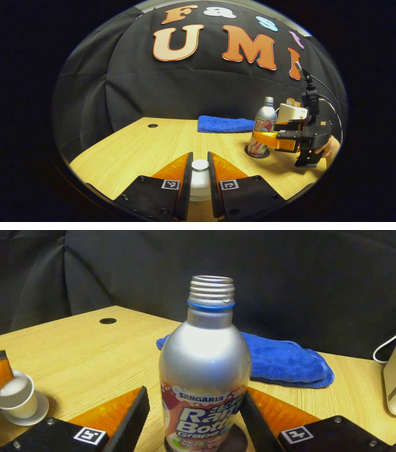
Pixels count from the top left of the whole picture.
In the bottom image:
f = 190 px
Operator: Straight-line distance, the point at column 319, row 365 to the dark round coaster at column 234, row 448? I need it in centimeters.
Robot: 20.1 centimeters
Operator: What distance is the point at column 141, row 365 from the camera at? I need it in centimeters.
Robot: 31.4 centimeters
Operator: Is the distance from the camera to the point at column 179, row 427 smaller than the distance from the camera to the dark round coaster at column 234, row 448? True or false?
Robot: true
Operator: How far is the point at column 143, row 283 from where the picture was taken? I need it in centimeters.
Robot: 49.4 centimeters
